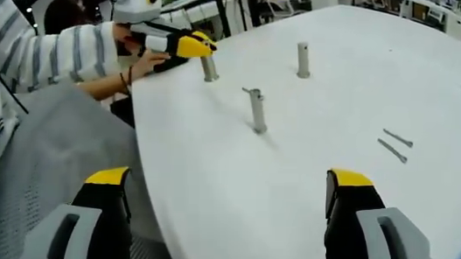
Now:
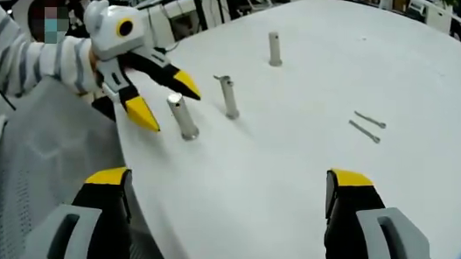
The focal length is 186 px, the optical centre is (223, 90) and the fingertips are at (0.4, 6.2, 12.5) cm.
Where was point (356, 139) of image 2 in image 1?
[383, 158]
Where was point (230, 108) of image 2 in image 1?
[258, 122]
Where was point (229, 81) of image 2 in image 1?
[259, 95]
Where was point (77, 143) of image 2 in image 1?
[92, 148]
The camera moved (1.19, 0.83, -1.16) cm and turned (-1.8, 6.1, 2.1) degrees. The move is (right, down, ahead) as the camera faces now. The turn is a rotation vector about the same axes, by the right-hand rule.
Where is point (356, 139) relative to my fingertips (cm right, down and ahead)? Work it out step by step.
Same point in image 1: (383, 158)
Lens distortion: too large to triangulate
Depth ≈ 17.6 cm
Right of the camera ≈ 16.0 cm
Down from the camera ≈ 5.9 cm
Offset = (right, down, depth) − fingertips = (16.0, 5.9, 17.6) − (0.4, 6.2, 12.5) = (15.6, -0.3, 5.1) cm
Between the fingers? no
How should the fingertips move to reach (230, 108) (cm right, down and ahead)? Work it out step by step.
Same point in image 1: (258, 122)
Lens distortion: small
Corrected for the turn = (258, 122) rotated by (1.8, -6.1, -2.1) degrees = (239, 115)
Disparity in x = 239 − 230 = 9 px, too small to triangulate
Depth ≈ 24.7 cm
Right of the camera = (x − centre x) × depth / focal length = (230 − 223) × 24.7 / 186 = 0.9 cm
Down from the camera = (y − centre y) × depth / focal length = (108 − 90) × 24.7 / 186 = 2.4 cm
Offset = (right, down, depth) − fingertips = (0.9, 2.4, 24.7) − (0.4, 6.2, 12.5) = (0.5, -3.8, 12.2) cm
Between the fingers? no
